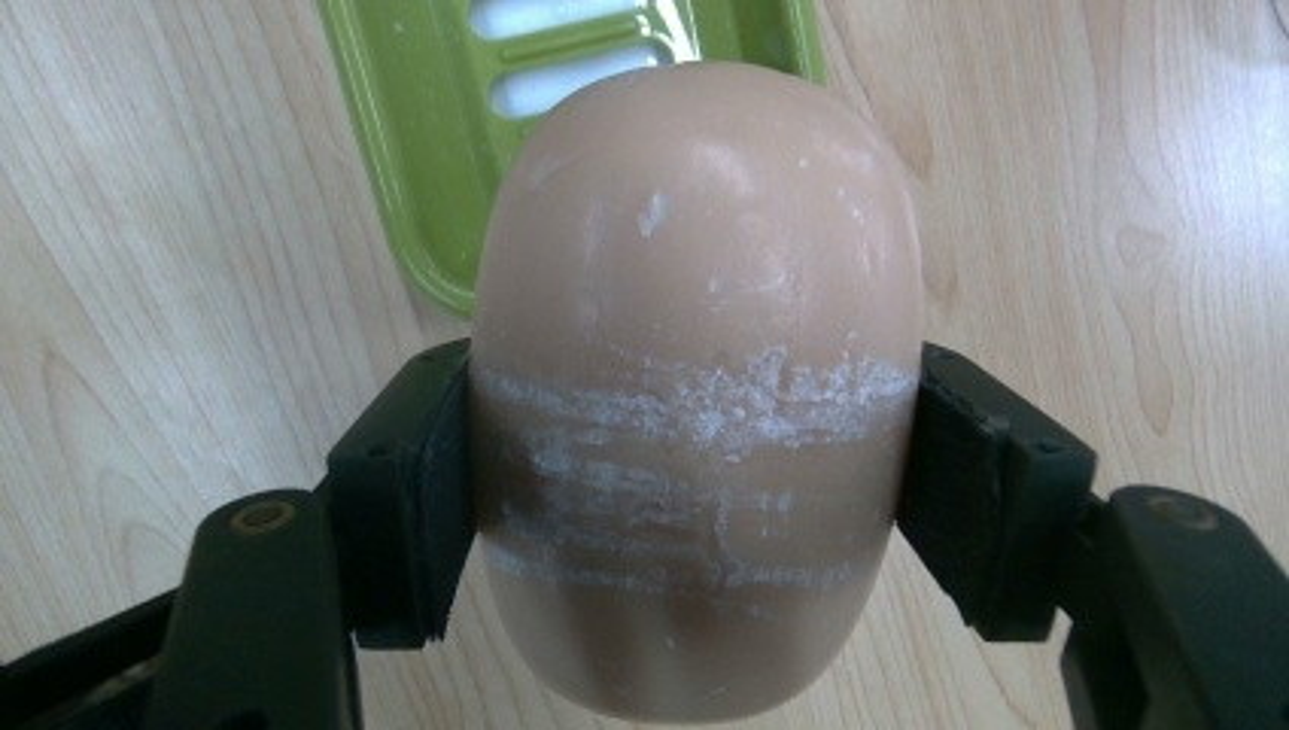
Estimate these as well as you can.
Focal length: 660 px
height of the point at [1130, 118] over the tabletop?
~0.0 inches.

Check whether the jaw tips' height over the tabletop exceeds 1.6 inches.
Yes.

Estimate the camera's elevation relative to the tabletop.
~6.6 inches.

